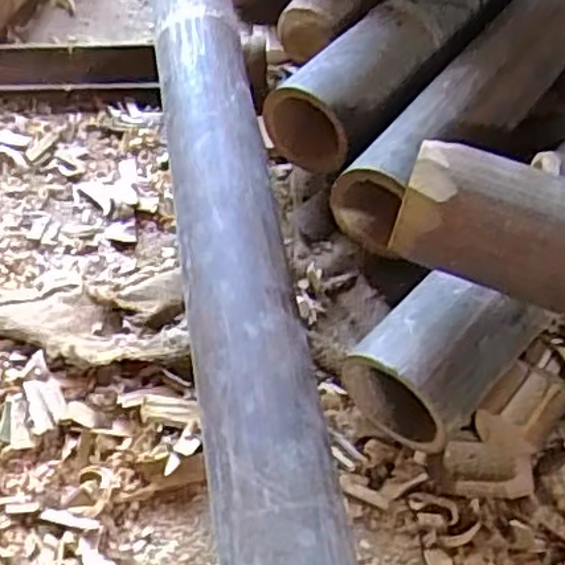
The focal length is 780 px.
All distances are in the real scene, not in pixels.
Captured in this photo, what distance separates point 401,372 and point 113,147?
346mm

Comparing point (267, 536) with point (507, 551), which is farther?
point (507, 551)

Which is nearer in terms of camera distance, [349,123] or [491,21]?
[349,123]

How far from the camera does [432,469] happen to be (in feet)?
1.648

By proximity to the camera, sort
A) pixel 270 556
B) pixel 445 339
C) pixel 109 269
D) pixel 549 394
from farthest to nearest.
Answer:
pixel 109 269 → pixel 549 394 → pixel 445 339 → pixel 270 556

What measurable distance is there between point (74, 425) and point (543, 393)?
1.001 feet

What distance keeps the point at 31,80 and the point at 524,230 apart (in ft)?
1.574

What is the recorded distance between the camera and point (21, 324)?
1.746ft

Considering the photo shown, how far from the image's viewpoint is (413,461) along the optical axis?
502mm

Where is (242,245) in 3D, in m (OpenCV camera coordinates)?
(-0.023, -0.022, 0.451)

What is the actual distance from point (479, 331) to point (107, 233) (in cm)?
29.7

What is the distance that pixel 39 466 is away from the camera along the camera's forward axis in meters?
0.492

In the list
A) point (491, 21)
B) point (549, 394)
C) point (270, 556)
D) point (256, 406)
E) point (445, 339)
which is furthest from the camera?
point (491, 21)

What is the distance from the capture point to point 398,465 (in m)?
0.499

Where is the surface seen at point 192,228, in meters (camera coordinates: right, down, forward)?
(-0.054, -0.033, 0.467)

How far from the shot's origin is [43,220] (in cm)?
61.2

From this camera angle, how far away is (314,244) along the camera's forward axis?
1.965ft

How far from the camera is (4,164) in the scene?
640 mm

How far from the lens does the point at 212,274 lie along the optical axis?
0.441 meters

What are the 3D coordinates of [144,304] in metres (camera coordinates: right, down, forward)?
(-0.098, 0.016, 0.554)

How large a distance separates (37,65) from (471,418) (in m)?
0.477

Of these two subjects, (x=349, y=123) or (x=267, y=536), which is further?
(x=349, y=123)

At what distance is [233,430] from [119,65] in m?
0.427
